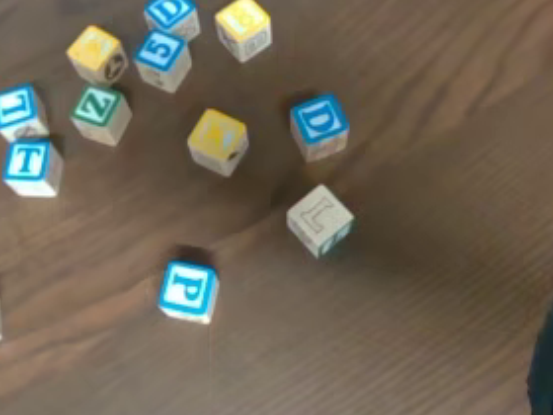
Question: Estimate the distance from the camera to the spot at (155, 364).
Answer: 40.7 cm

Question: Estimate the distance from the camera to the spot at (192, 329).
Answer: 41.4 cm

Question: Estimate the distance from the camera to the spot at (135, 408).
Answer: 39.8 cm

